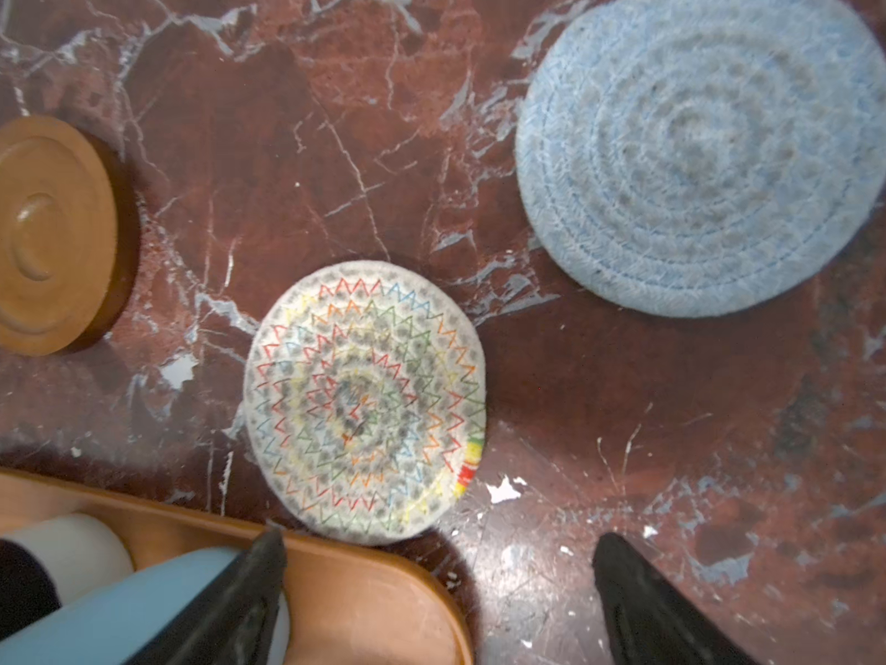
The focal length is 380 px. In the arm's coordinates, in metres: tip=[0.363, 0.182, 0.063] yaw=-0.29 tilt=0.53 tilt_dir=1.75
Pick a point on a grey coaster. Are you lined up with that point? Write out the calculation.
Grey coaster: pixel (707, 128)
Where the gripper would land: (462, 477)
Gap right in the picture ≈ 0.081 m
Gap up in the picture ≈ 0.113 m
Picture right, in the arm's axes = (cos(yaw), sin(yaw)) = (cos(-0.29), sin(-0.29)) = (0.958, -0.286)
Picture up, in the arm's axes = (-sin(yaw), cos(yaw)) = (0.286, 0.958)
Move = gap right × picture right + gap up × picture up = 0.081 × (0.958, -0.286) + 0.113 × (0.286, 0.958) = (0.110, 0.085) m
Target = tip + move = (0.363, 0.182) + (0.110, 0.085) = (0.473, 0.267) m
Distance to move = √(0.110² + 0.085²) = 0.139 m
Lined up (within 0.02 m)? 0.139 ≥ 0.02, so no
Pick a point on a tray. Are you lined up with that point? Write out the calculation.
Tray: pixel (371, 610)
Where the gripper would land: (462, 477)
Gap right in the picture ≈ -0.038 m
Gap up in the picture ≈ -0.056 m
Picture right, in the arm's axes = (cos(yaw), sin(yaw)) = (cos(-0.29), sin(-0.29)) = (0.958, -0.286)
Picture up, in the arm's axes = (-sin(yaw), cos(yaw)) = (0.286, 0.958)
Move = gap right × picture right + gap up × picture up = -0.038 × (0.958, -0.286) + (-0.056) × (0.286, 0.958) = (-0.052, -0.043) m
Target = tip + move = (0.363, 0.182) + (-0.052, -0.043) = (0.311, 0.139) m
Distance to move = √((-0.052)² + (-0.043)²) = 0.067 m
Lined up (within 0.02 m)? 0.067 ≥ 0.02, so no
